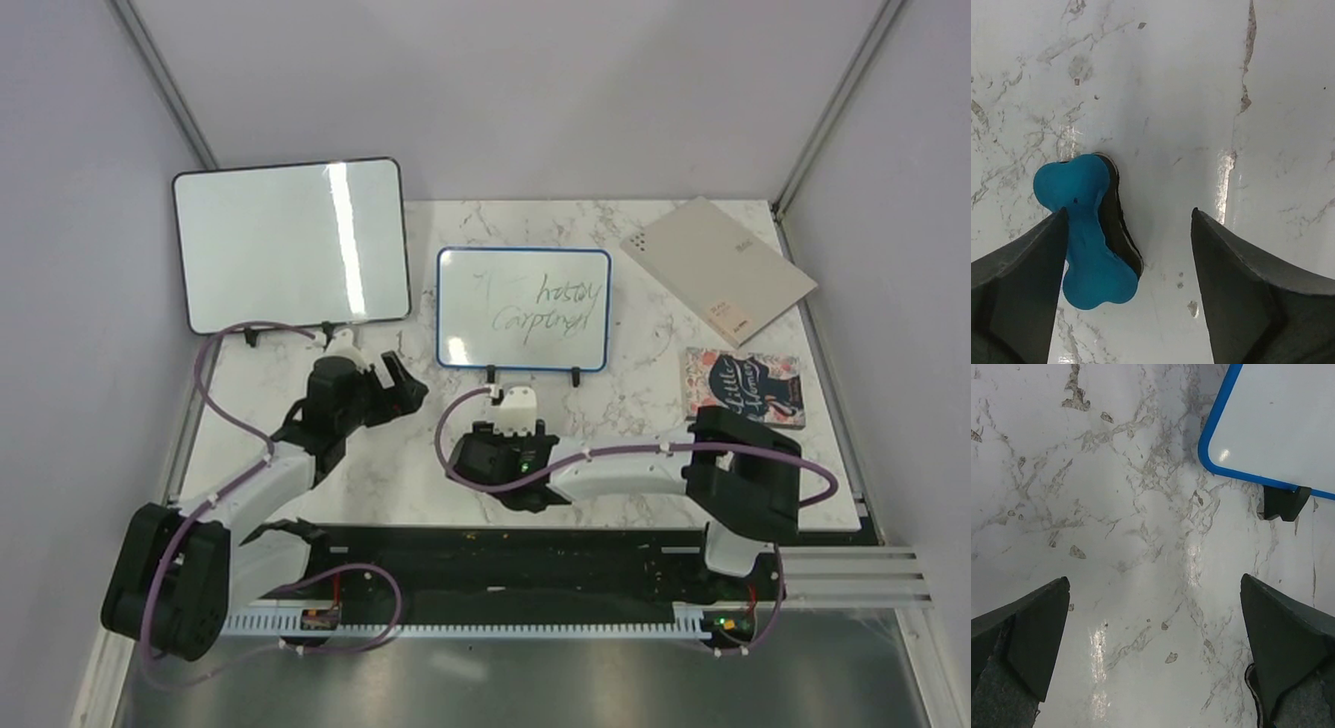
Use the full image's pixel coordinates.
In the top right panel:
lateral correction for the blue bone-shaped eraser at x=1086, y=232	left
